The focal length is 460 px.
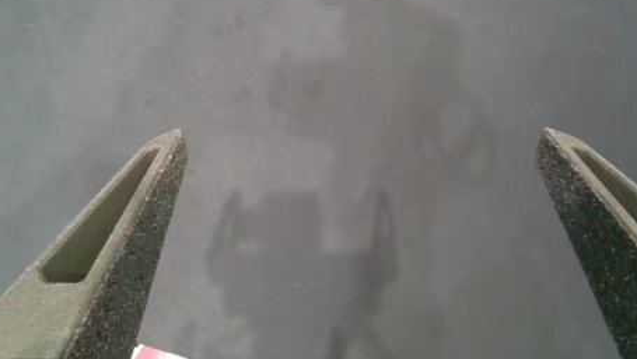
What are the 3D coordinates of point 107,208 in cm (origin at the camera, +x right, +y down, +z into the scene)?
(-4.4, 0.6, 9.5)

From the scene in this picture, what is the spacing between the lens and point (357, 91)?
328mm

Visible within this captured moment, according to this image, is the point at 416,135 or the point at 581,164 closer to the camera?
the point at 581,164

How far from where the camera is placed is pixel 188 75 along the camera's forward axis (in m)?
0.317

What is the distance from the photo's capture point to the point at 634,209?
9.5cm

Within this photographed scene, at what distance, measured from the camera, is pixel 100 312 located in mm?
76

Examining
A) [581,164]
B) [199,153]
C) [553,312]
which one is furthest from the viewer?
[553,312]

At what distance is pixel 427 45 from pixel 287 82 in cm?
10.7

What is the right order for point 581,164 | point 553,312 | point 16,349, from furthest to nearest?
point 553,312, point 581,164, point 16,349

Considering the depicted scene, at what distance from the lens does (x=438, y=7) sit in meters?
0.332

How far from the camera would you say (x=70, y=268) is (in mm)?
84

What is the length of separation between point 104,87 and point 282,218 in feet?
0.502

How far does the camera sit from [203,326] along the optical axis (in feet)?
1.047

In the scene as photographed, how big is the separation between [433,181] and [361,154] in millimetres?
56

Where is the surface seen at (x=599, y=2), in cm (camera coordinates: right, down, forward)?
(21.7, -13.7, 34.3)

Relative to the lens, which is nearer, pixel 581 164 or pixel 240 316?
pixel 581 164

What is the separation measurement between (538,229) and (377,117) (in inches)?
5.80

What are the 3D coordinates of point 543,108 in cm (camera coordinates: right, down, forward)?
(17.0, -5.3, 33.9)

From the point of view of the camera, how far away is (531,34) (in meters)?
0.338

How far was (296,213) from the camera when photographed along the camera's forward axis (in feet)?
1.064

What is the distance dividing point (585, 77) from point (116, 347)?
0.370 m

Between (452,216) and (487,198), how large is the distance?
30 millimetres

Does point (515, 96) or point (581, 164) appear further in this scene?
point (515, 96)
